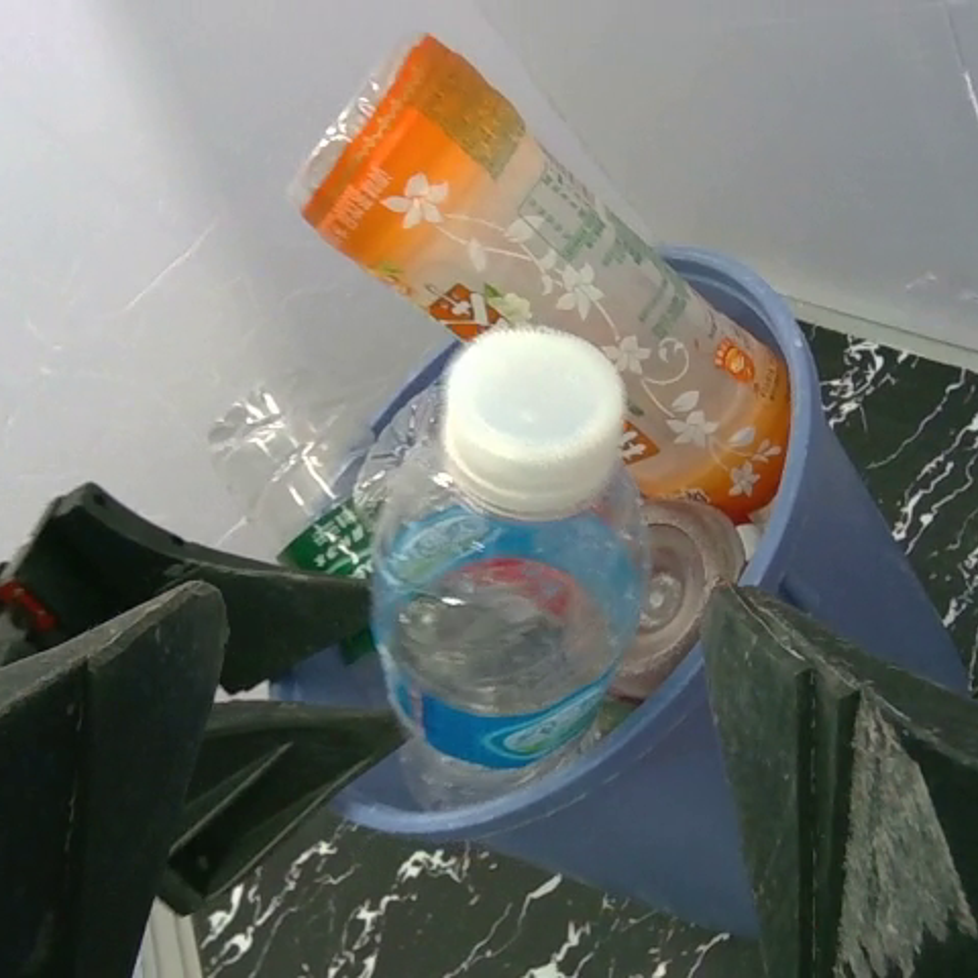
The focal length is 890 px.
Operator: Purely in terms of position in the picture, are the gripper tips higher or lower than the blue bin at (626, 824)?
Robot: higher
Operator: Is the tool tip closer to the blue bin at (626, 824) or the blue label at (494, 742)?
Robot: the blue label
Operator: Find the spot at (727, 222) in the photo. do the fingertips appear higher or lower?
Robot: lower
